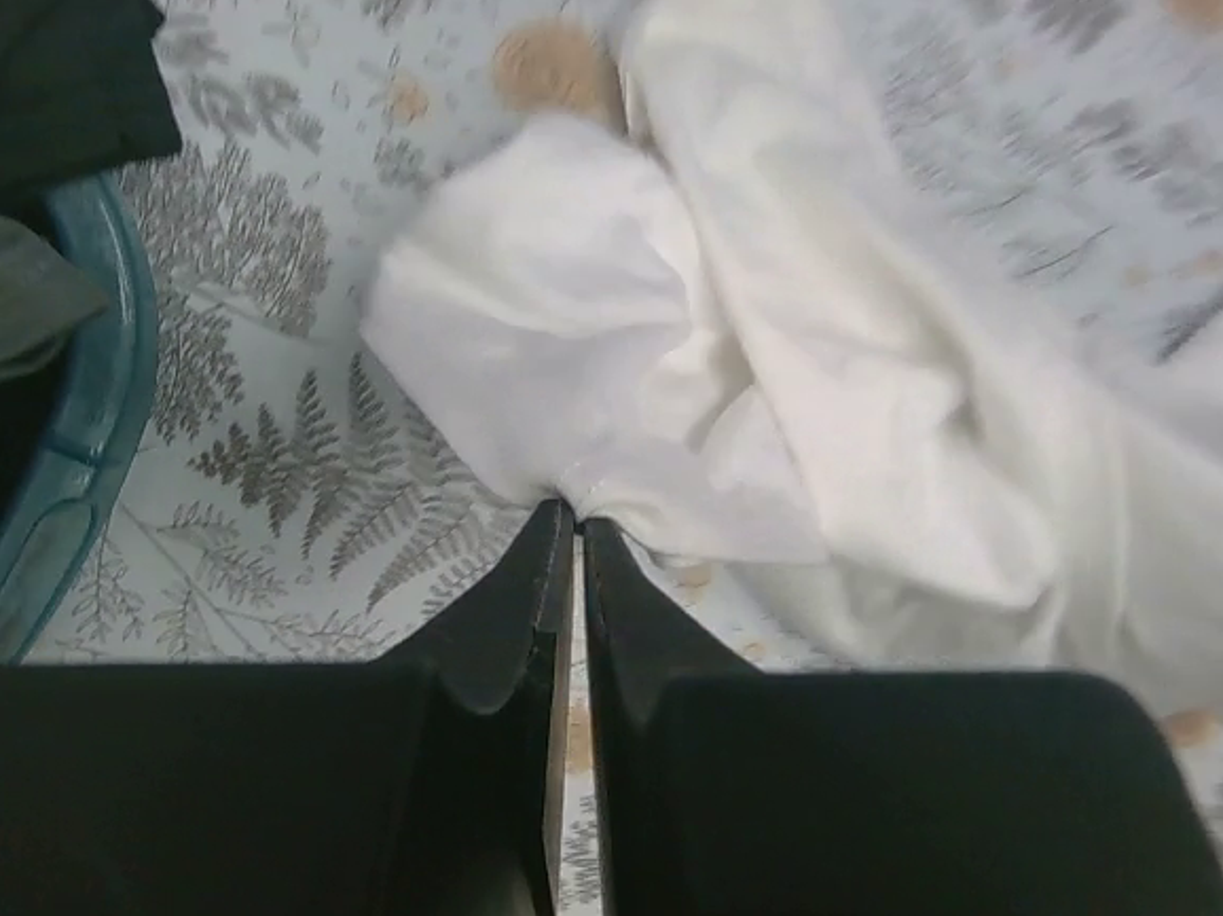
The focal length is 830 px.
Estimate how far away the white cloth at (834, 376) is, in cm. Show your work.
Real span: about 29.5 cm
Endpoints: (542, 119), (1207, 706)
Span in the image = sqrt((1207 - 542)^2 + (706 - 119)^2) = 887 px
Distance = focal length * real span / span in the image = 830 * 29.5 / 887 = 27.6 cm
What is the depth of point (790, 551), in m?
0.24
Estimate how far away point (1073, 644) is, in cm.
28.0
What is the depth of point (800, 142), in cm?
28.8
